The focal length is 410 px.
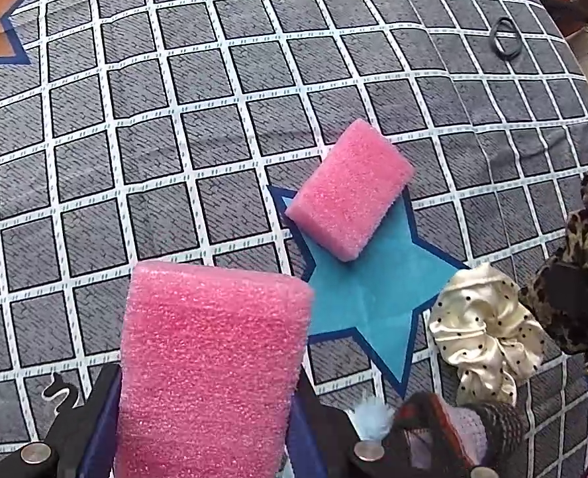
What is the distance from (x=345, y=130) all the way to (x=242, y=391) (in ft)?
0.642

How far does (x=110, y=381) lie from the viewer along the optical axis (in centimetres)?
9.1

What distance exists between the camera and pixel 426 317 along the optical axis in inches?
9.49

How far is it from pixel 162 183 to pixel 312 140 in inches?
3.70

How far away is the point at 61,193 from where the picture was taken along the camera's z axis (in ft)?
0.687

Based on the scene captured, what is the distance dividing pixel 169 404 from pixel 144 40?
24.0 cm

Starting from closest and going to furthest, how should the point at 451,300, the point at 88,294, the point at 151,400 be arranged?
1. the point at 151,400
2. the point at 88,294
3. the point at 451,300

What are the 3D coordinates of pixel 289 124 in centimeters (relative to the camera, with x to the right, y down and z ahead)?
(-0.1, -7.1, 24.6)

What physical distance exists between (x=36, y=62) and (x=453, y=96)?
29.8 centimetres

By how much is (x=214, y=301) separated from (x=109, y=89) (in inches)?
7.79

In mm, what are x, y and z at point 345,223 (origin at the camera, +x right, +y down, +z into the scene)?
(28, -8, 221)

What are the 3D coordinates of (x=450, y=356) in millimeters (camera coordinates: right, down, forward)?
(100, 68, 231)

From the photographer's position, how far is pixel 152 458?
89mm

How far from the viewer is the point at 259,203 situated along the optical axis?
0.233 m

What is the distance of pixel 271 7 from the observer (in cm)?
26.2

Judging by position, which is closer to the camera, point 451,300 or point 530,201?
point 451,300

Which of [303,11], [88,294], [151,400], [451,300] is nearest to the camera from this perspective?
[151,400]

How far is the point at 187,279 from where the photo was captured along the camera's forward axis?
0.305 ft

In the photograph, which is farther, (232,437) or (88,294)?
(88,294)

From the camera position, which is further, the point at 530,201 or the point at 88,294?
the point at 530,201

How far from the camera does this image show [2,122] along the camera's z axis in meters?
0.208

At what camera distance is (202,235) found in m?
0.222

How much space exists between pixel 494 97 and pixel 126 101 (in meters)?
0.274
